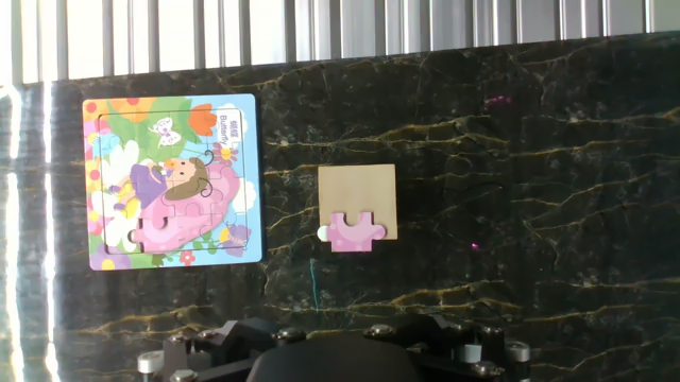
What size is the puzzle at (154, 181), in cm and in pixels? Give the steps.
True size ≈ 14.8 cm
Edges: (86, 185), (258, 177)
Size in the image = sqrt((258 - 86)^2 + (185 - 177)^2) = 172 px
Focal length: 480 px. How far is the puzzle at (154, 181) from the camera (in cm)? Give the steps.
Distance from the camera = focal length * true size / size in the image = 480 * 14.8 / 172 = 41.3 cm
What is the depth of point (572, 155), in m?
0.43
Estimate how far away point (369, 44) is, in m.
0.43
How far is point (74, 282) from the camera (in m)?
0.42
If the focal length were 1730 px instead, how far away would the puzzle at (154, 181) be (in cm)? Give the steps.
Distance from the camera = focal length * true size / size in the image = 1730 * 14.8 / 172 = 148.9 cm
